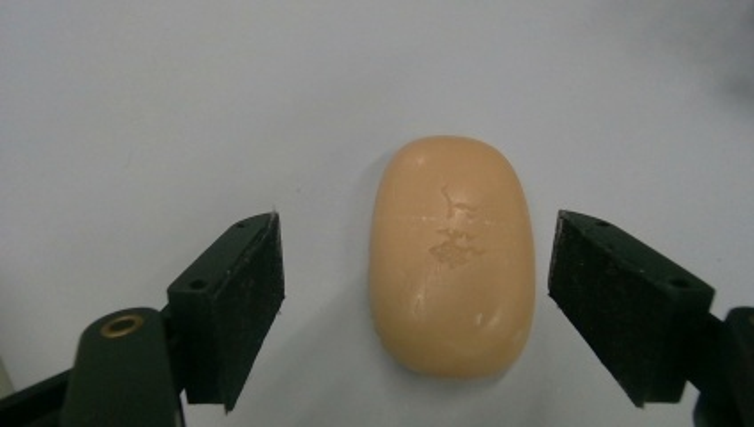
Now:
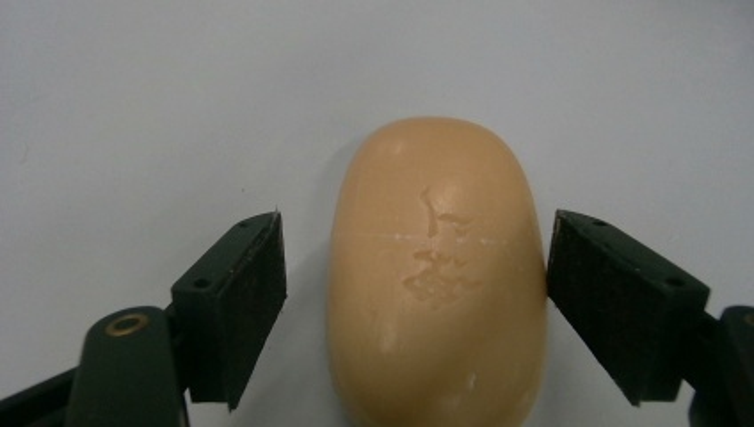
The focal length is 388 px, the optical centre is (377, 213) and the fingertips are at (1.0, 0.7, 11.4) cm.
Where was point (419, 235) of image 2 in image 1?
[440, 218]
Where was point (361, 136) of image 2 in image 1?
[392, 150]
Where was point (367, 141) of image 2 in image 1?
[398, 153]
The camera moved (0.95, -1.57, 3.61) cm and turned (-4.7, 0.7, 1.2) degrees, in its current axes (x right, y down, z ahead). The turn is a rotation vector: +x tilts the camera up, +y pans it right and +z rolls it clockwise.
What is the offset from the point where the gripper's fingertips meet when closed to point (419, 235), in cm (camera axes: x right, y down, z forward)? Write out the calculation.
Same point in image 1: (440, 218)
Lens distortion: small
Without the rotation = (440, 218) rotated by (4.7, -0.7, -1.2) degrees = (435, 185)
Disparity in y = 185 - 235 = -50 px
Pixels from centre = 185 - 213 = -28 px
Depth = (focal length * move down - pixels from centre * move ahead) / disparity = (388 * (-1.57) - (-28) * 3.61) / (-50) = (-609.16 - (-101.08)) / (-50) = -508.08 / (-50) = 10.2 cm
Right of the camera = (x - centre x) * depth / focal length = (419 - 377) * 10.2 / 388 = 1.1 cm
Down from the camera = (y - centre y) * depth / focal length = (235 - 213) * 10.2 / 388 = 0.6 cm
From the fingertips = (right, down, depth) - fingertips = (1.1, 0.6, 10.2) - (1.0, 0.7, 11.4) = (0.1, -0.1, -1.2) cm
Between the fingers? yes
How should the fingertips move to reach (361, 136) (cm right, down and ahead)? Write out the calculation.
Same point in image 1: (392, 150)
Lens distortion: small
Without the rotation = (392, 150) rotated by (4.7, -0.7, -1.2) degrees = (386, 117)
Disparity in x = 386 - 361 = 25 px
Pixels from centre = 386 - 377 = 9 px
Depth = (focal length * move right - pixels from centre * move ahead) / disparity = (388 * 0.95 - 9 * 3.61) / 25 = (368.6 - 32.49) / 25 = 336.11 / 25 = 13.4 cm
Right of the camera = (x - centre x) * depth / focal length = (361 - 377) * 13.4 / 388 = -0.6 cm
Down from the camera = (y - centre y) * depth / focal length = (136 - 213) * 13.4 / 388 = -2.7 cm
From the fingertips = (right, down, depth) - fingertips = (-0.6, -2.7, 13.4) - (1.0, 0.7, 11.4) = (-1.6, -3.4, 2.0) cm
Between the fingers? no
